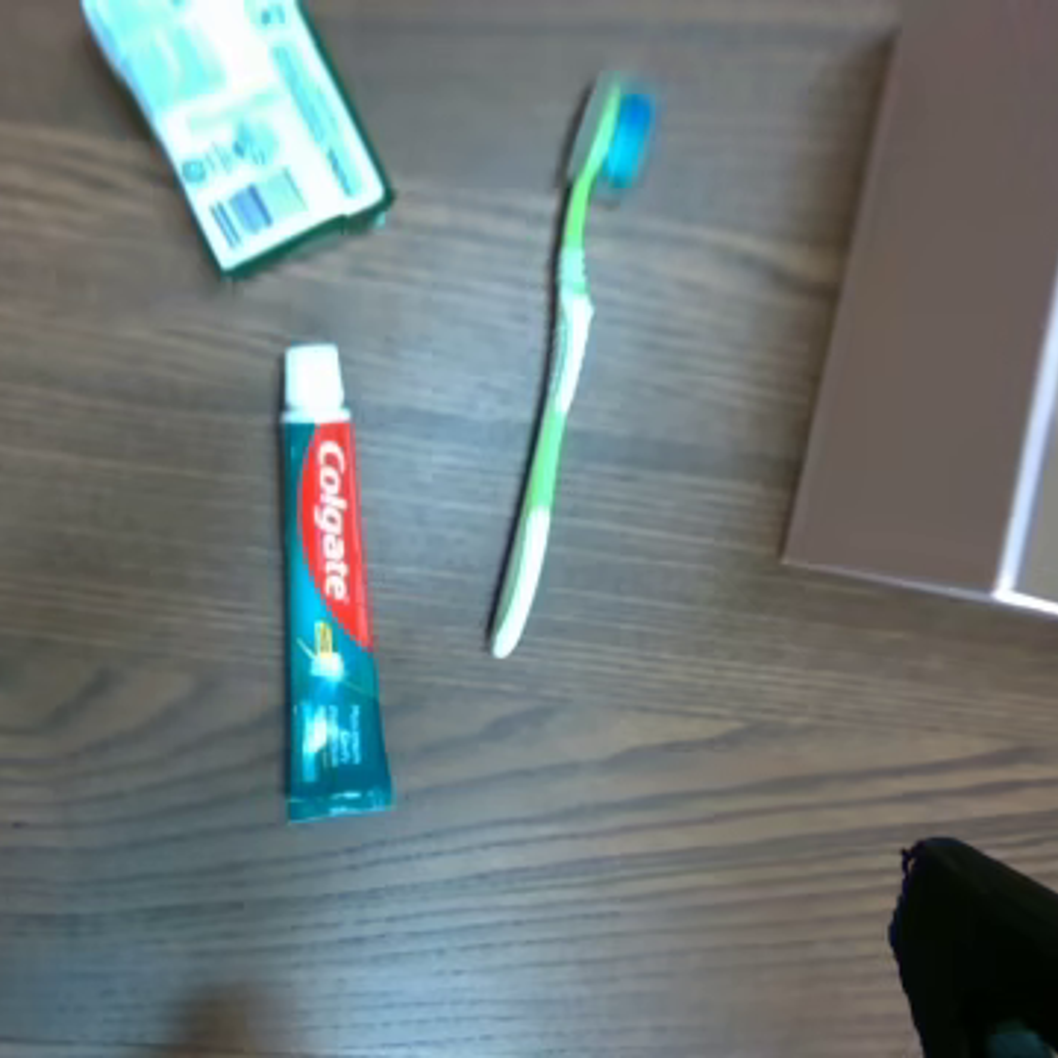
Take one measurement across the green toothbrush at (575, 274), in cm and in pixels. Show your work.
Actual size ~ 18.3 cm
Opposite edges: (487, 630), (624, 77)
Size in the image = sqrt((624 - 487)**2 + (630 - 77)**2) = 570 px
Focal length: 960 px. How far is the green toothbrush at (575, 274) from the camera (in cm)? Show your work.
Depth = focal length * actual size / size in the image = 960 * 18.3 / 570 = 30.8 cm
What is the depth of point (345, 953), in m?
0.310
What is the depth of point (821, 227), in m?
0.322
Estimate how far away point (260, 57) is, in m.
0.268
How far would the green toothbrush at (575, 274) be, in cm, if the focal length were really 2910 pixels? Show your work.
Depth = focal length * actual size / size in the image = 2910 * 18.3 / 570 = 93.4 cm
